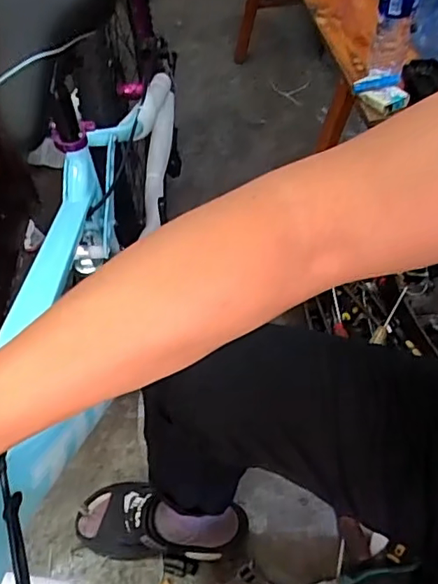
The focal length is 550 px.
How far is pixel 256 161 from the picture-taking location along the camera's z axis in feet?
4.97

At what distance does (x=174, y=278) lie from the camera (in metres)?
0.30

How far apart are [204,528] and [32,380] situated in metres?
0.64

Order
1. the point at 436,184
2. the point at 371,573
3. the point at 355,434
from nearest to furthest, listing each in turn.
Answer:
the point at 436,184, the point at 355,434, the point at 371,573

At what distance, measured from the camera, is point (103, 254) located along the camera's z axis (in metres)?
0.73

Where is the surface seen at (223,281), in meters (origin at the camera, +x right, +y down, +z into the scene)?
(0.003, -0.006, 0.303)

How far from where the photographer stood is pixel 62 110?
65.5 cm

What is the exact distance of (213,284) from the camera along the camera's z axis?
30.2 cm

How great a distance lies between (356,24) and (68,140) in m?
0.79

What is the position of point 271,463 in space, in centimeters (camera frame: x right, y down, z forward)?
(5.2, 17.1, 53.8)

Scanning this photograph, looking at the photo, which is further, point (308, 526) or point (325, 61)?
point (325, 61)

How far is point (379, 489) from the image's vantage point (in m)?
0.53

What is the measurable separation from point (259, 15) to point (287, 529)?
5.241ft

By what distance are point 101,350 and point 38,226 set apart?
3.831ft

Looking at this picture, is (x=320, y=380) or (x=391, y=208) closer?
(x=391, y=208)

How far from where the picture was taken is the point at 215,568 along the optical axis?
33.67 inches

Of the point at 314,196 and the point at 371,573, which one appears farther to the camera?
the point at 371,573

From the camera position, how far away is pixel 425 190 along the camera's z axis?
0.28 m

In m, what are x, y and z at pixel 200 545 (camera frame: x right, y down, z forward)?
(-0.029, 0.395, 0.844)

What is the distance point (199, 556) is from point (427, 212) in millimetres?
755

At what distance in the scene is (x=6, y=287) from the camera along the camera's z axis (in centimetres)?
117.4

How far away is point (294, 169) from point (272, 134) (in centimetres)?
130.6

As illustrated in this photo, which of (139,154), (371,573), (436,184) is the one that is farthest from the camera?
(139,154)
